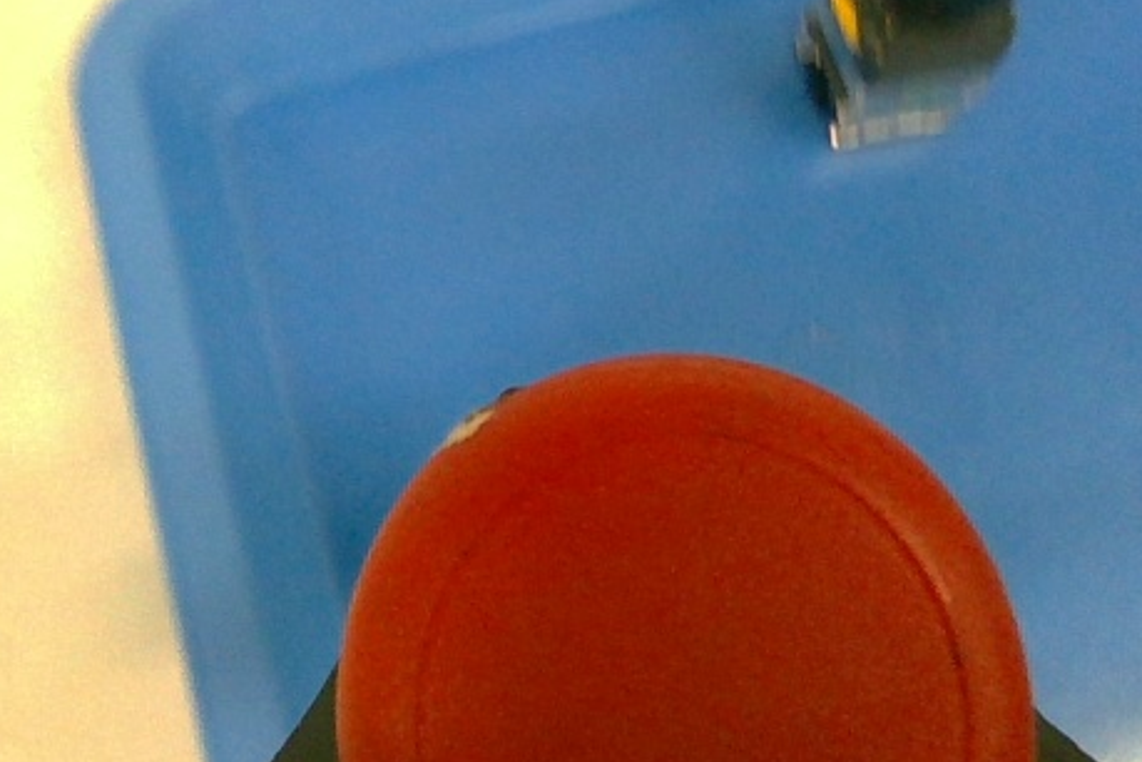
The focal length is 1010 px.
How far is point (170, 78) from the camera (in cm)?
22.0
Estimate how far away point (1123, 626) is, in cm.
20.6
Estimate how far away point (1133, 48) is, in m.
0.262
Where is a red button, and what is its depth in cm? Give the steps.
Location: (677, 608)
Edge pixels: (354, 603), (1006, 603)
Apparent size = 1006 - 354 = 652 px
Actual size ≈ 4.3 cm
Distance from the camera = focal length × actual size / apparent size = 1010 × 4.3 / 652 = 6.7 cm
